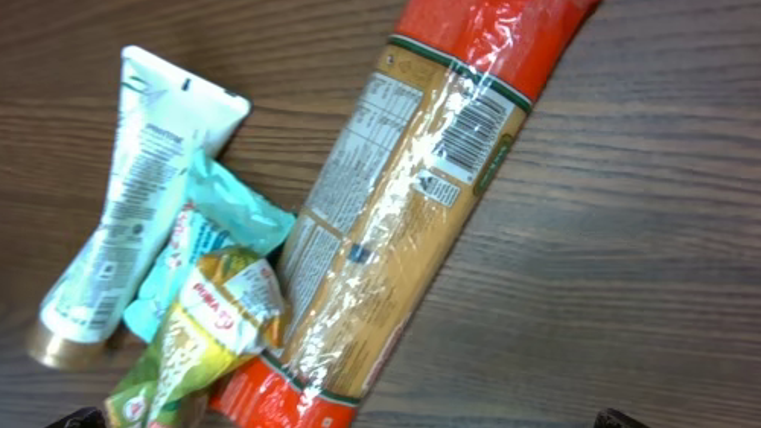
Which word wrongly describes where the orange-ended packet seen at (481, 37) is relative to the tube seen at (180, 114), right or left?
Answer:
left
On the horizontal interval spanning the centers of the barcode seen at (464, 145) and the tube, which end, left or right, is the barcode at?
Answer:
right
